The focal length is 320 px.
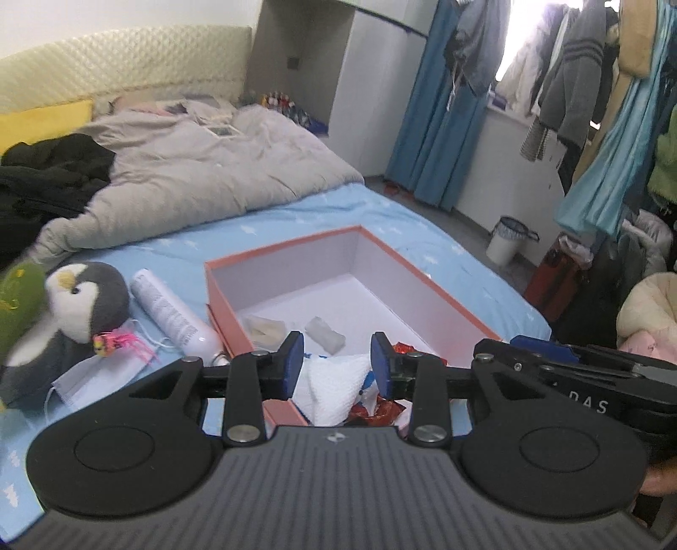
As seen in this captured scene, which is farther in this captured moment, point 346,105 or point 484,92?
point 346,105

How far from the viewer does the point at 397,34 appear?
5.553 feet

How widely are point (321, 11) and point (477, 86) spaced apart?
1205mm

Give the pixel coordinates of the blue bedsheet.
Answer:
[295,220]

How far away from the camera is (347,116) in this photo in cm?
195.0

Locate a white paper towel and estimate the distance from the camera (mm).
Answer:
(334, 387), 355 mm

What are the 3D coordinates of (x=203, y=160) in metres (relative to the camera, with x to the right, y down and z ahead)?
(-0.393, -0.306, 0.832)

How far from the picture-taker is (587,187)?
90.0 cm

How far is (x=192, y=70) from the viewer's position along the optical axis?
1.46m

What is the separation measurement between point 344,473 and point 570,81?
3.905 feet

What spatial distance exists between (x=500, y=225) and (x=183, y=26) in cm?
237.0

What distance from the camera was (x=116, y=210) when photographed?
0.54 metres

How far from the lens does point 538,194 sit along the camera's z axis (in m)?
1.87

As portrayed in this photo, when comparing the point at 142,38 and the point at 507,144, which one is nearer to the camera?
the point at 142,38

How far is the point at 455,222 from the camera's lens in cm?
236.6

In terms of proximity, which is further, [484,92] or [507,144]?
[507,144]

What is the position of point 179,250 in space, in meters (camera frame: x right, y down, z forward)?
(-0.335, -0.032, 0.611)

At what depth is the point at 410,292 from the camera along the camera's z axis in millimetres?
547

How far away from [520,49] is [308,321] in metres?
1.58
